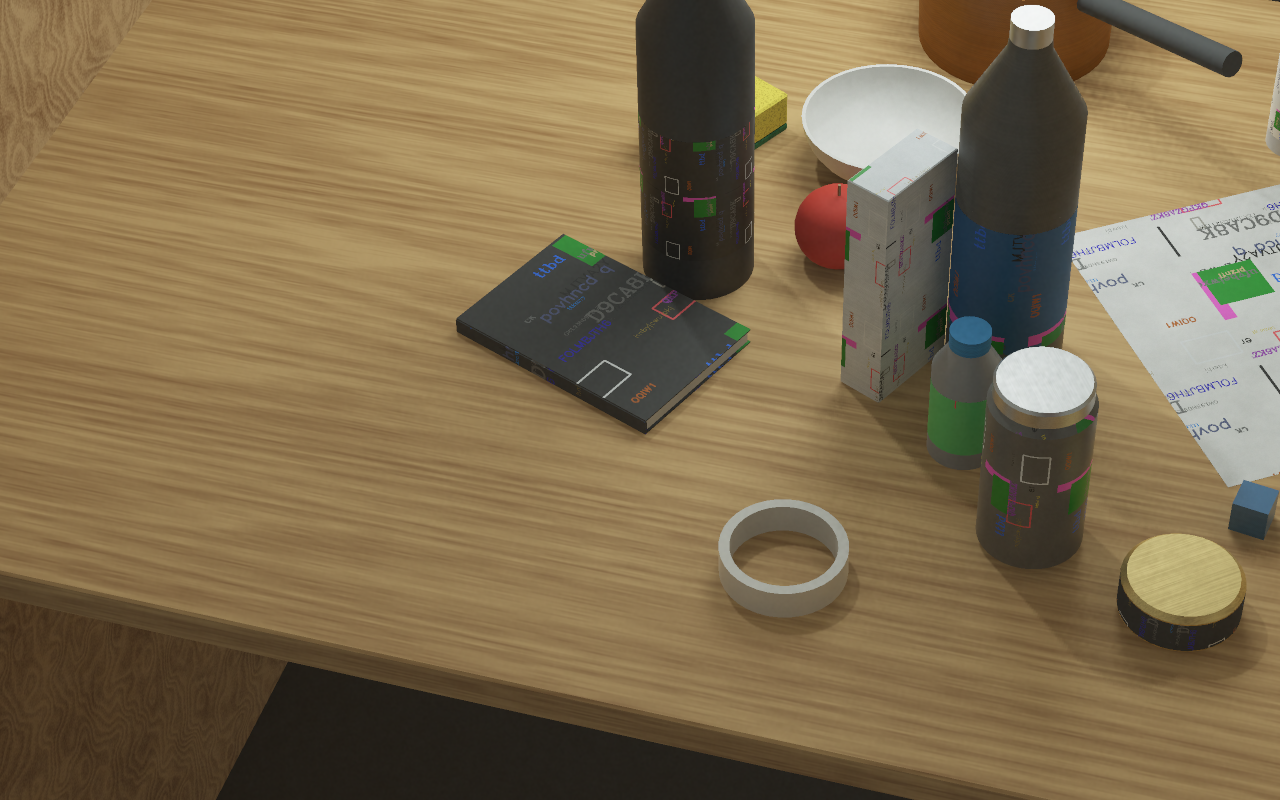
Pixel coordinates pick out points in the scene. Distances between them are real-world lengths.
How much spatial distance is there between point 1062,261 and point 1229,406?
17.8 centimetres

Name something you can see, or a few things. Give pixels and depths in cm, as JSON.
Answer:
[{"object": "bowl", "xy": [878, 113], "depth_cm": 227.8}]

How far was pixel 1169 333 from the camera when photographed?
2089 millimetres

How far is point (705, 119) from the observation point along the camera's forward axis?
2.01 metres

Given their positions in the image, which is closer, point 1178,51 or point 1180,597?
point 1180,597

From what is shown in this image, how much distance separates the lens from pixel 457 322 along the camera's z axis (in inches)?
82.78

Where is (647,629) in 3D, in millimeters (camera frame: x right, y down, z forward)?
(5, 158, 1882)

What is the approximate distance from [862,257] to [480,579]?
0.36 m

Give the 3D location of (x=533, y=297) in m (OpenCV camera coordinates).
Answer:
(-0.082, -0.079, 2.117)

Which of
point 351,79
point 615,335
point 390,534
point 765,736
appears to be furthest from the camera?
point 351,79

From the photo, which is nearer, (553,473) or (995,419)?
(995,419)

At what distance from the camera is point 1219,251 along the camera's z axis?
215.7cm

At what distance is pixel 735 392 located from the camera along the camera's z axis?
2.05m

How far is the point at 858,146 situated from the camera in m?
2.26

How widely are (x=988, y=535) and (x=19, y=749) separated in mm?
1003

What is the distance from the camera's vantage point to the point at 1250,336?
6.837 feet

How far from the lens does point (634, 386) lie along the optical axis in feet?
6.70

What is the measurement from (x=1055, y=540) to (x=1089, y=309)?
11.19 inches
